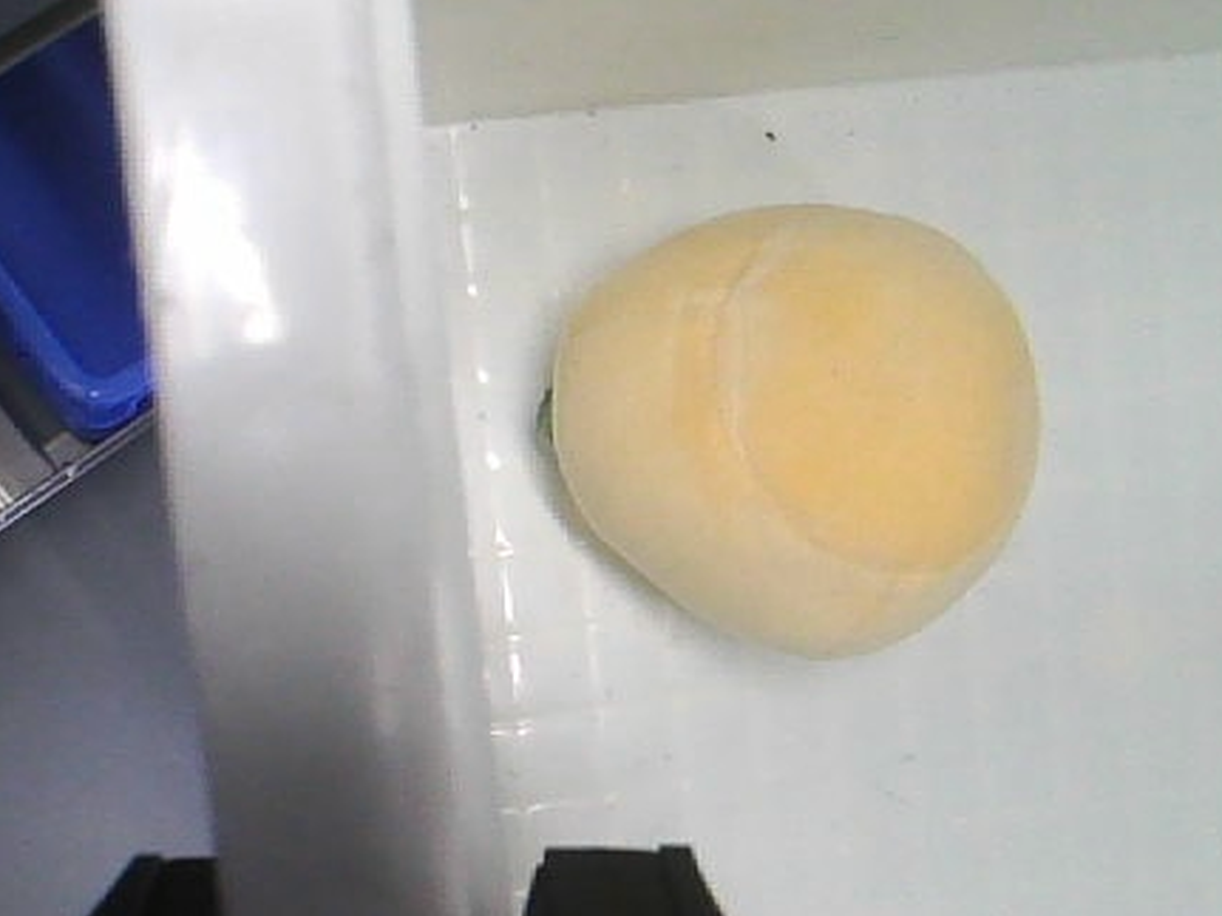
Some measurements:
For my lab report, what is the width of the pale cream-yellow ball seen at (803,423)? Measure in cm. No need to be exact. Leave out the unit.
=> 10
